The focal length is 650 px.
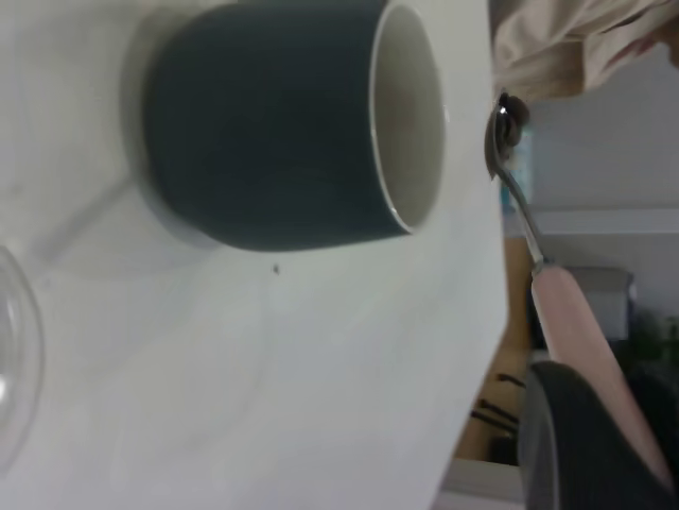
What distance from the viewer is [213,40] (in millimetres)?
214

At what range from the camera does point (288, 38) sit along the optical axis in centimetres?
20.0

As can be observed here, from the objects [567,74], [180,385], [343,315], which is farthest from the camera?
[567,74]

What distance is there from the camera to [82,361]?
0.210 m

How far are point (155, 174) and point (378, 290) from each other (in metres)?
0.212

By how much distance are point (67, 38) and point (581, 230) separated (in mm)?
1513

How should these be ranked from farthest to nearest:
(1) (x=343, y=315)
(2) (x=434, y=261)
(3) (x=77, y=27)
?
(2) (x=434, y=261)
(1) (x=343, y=315)
(3) (x=77, y=27)

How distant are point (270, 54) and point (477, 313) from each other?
0.511m

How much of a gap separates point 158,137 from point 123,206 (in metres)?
0.027

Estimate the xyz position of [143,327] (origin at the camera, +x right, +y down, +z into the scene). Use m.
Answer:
(-0.073, 0.023, 0.233)

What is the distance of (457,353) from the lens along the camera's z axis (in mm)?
601

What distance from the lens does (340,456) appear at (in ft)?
1.230

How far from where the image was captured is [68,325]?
8.08 inches

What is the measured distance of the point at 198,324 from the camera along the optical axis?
26.0 centimetres

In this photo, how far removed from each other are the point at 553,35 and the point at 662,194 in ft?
2.299

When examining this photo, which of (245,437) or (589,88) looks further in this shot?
(589,88)

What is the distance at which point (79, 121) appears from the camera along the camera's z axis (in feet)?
0.684

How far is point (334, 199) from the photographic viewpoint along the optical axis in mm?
201

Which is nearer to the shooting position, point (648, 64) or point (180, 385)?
point (180, 385)

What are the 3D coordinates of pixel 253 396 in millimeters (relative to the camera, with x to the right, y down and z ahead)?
(-42, 61, 295)

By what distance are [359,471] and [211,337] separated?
0.176 m

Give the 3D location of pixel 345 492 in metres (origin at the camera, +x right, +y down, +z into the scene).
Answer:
(-0.001, 0.134, 0.381)

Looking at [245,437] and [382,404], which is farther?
[382,404]
